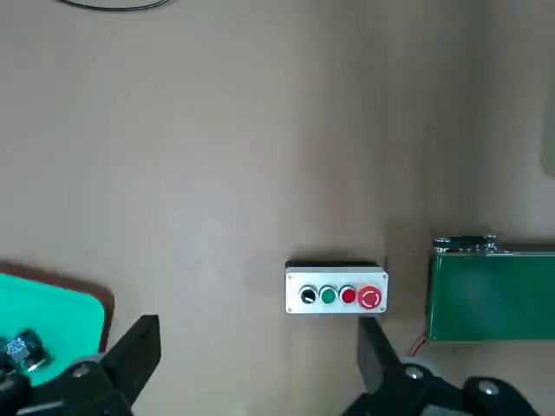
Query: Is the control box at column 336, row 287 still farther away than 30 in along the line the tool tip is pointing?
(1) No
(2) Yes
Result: 1
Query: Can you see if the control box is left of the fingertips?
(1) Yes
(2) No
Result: 2
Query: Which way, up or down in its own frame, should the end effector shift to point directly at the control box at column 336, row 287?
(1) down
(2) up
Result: 1
